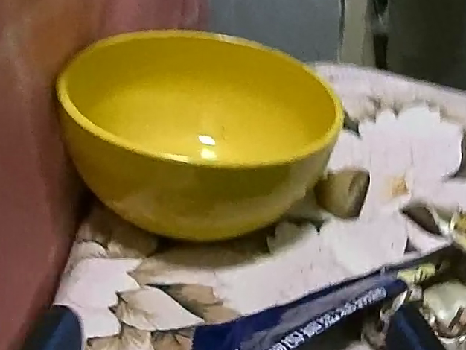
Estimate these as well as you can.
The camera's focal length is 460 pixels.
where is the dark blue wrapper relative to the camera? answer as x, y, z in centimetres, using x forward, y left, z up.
[14.0, -2.3, -4.5]
